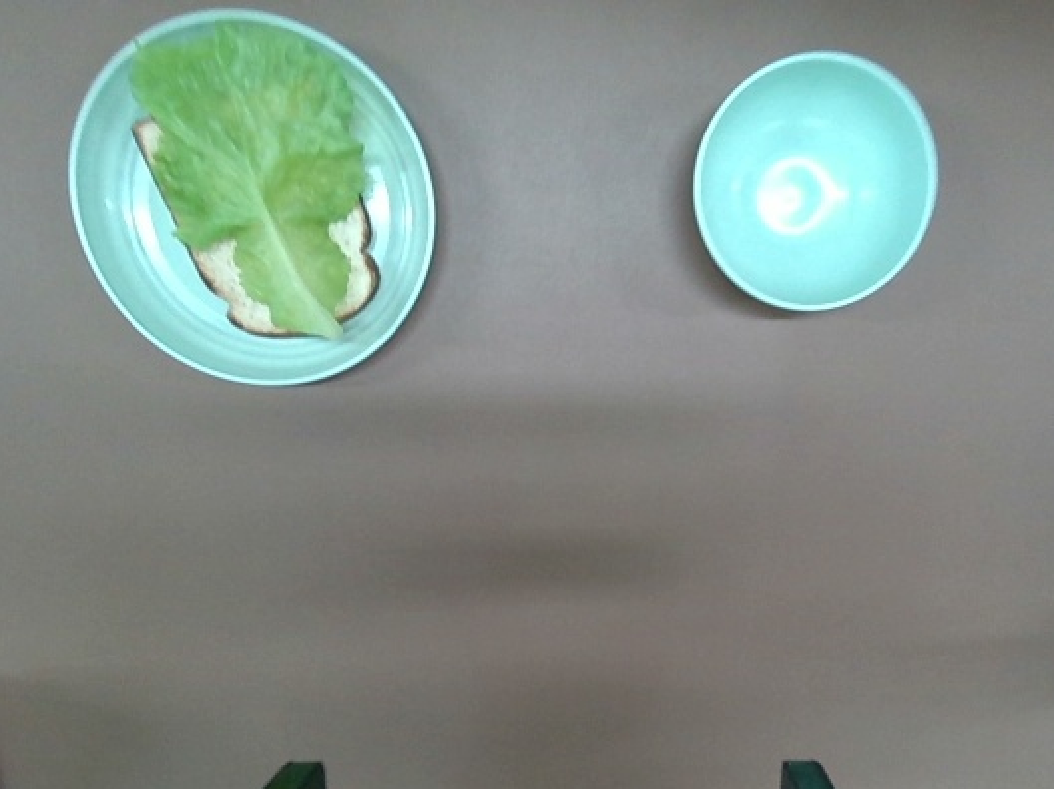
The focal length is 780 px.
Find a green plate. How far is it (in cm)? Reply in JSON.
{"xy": [140, 260], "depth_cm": 44.9}
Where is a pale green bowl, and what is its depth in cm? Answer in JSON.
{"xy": [817, 168], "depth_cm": 46.1}
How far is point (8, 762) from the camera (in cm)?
53.4
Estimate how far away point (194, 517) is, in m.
0.500
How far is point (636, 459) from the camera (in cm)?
50.9
